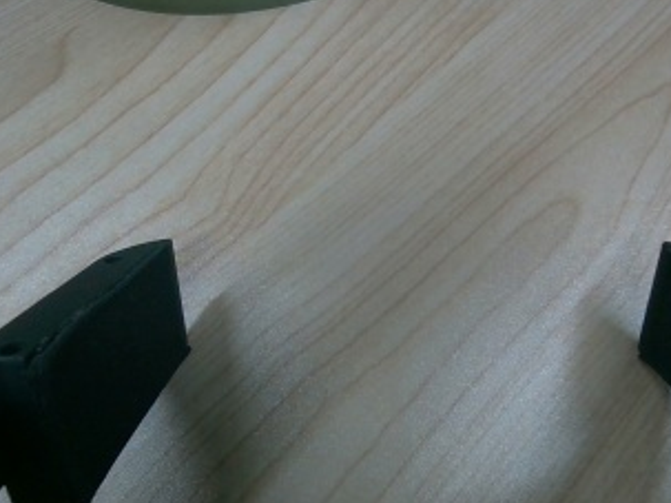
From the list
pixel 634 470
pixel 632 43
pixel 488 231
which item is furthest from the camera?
pixel 632 43

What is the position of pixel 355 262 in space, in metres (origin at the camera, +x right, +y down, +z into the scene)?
(0.004, 0.002, 0.104)

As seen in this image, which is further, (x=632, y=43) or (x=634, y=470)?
(x=632, y=43)

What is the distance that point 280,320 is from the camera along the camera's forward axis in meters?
0.100

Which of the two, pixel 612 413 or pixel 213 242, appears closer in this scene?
pixel 612 413

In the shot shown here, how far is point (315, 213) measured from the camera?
4.31 inches

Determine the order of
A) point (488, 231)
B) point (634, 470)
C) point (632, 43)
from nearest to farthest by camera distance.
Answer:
point (634, 470) < point (488, 231) < point (632, 43)

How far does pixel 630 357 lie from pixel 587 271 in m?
0.019

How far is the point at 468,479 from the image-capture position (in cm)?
8.5

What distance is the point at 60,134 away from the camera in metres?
0.124

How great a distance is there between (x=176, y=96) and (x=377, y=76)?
5.2 centimetres

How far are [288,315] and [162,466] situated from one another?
0.036 metres

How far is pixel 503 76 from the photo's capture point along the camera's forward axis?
0.403 feet

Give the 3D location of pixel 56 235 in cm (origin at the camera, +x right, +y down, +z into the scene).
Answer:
(-6.2, -0.3, 11.2)

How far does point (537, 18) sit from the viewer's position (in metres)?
0.131

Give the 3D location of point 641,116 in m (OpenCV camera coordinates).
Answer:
(0.077, -0.034, 0.115)

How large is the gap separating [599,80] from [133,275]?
0.119 m

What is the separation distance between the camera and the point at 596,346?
0.092 m

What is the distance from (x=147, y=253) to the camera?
0.081 meters

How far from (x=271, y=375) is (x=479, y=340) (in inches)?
1.65

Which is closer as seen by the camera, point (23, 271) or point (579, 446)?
point (579, 446)

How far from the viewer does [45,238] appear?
0.112m

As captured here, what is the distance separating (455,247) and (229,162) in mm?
57
